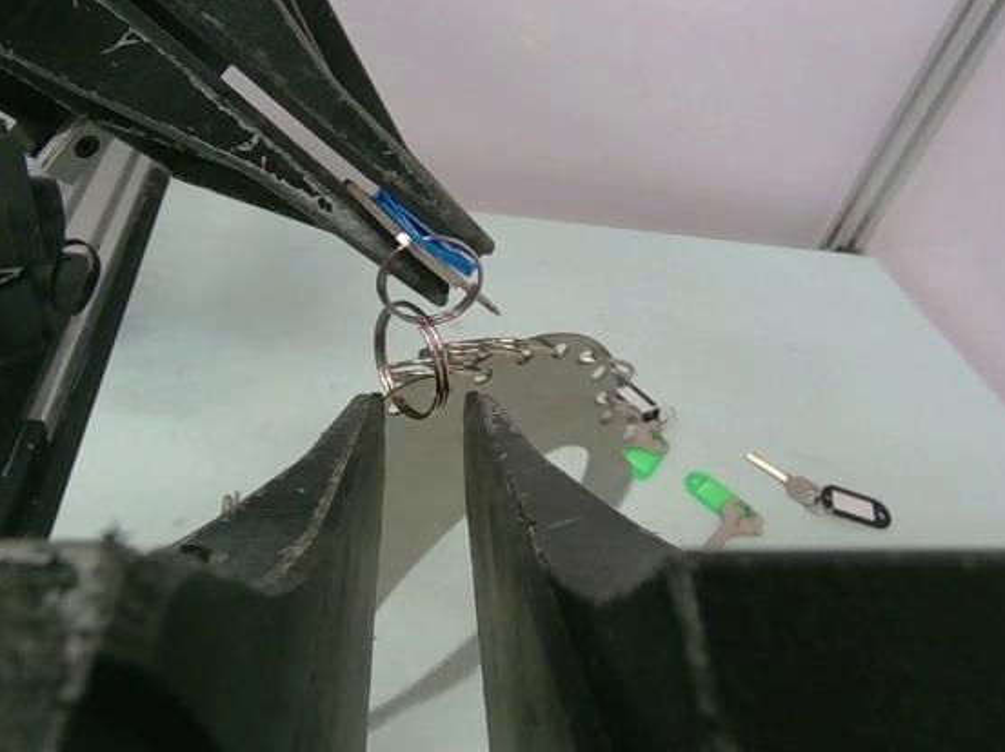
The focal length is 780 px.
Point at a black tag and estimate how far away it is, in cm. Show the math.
Position in the image: (851, 505)
Endpoints: (820, 496), (890, 517)
Size in pixels = √((890 - 820)² + (517 - 496)²) = 73 px
Actual size ≈ 4.7 cm
Depth = focal length · actual size / size in pixels = 780 · 4.7 / 73 = 50.2 cm
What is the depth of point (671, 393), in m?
0.577
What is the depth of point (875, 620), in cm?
3.2
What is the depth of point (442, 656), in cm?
38.8
